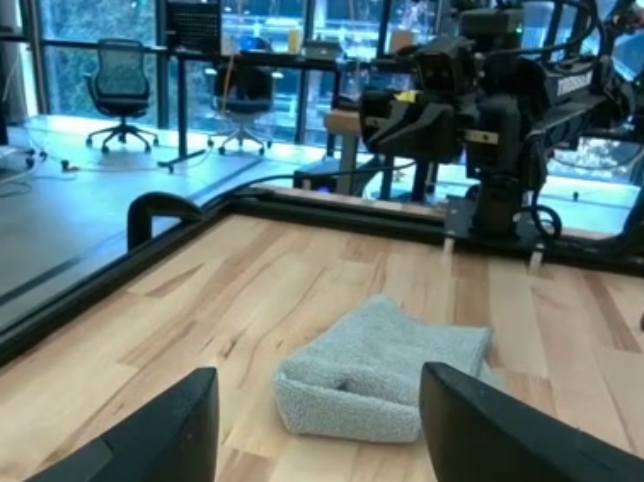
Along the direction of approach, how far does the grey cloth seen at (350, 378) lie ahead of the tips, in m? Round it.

Roughly 0.23 m.

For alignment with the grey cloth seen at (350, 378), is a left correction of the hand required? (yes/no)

No.

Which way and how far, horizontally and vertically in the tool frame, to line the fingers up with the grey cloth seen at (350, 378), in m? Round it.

Right by 0.04 m / down by 0.12 m.

